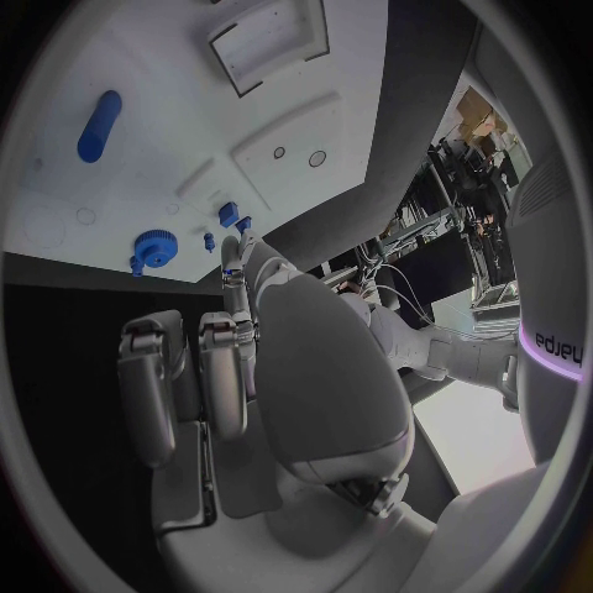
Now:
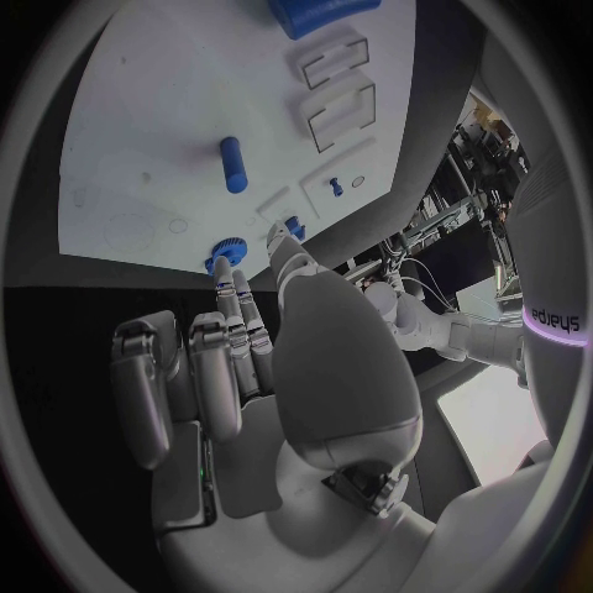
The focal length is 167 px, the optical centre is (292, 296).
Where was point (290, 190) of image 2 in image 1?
[218, 164]
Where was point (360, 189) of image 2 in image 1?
[321, 171]
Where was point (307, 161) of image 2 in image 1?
[232, 119]
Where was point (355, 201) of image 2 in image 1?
[317, 190]
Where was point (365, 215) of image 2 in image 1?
[333, 212]
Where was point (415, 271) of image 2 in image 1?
[391, 279]
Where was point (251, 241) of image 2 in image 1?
[182, 235]
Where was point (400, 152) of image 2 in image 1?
[377, 128]
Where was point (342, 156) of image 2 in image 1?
[289, 116]
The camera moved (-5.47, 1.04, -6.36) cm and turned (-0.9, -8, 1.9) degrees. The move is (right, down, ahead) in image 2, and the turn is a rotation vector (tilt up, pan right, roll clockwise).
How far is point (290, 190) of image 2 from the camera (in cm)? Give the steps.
Same point in image 1: (218, 164)
Lens distortion: too large to triangulate
Estimated depth ≈ 20.6 cm
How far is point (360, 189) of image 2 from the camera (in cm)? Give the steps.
Same point in image 1: (321, 171)
Lens distortion: too large to triangulate
Estimated depth ≈ 25.6 cm
